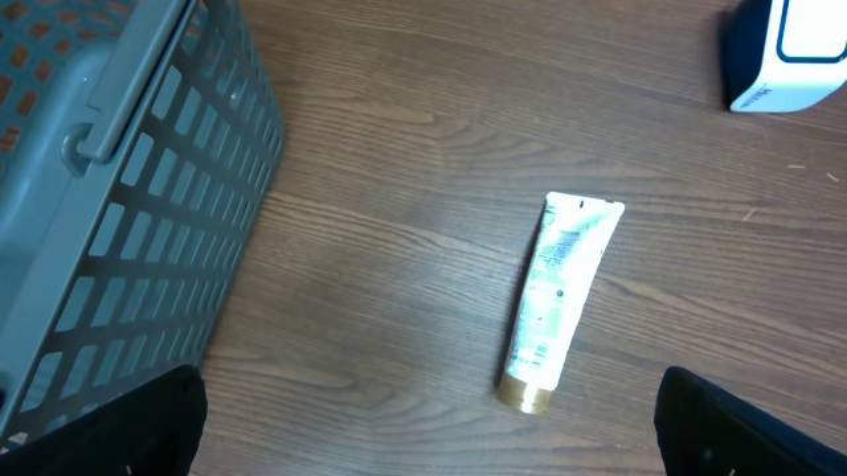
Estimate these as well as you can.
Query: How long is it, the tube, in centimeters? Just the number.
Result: 22
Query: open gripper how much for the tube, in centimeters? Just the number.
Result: 6
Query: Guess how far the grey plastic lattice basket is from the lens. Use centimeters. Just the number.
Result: 19
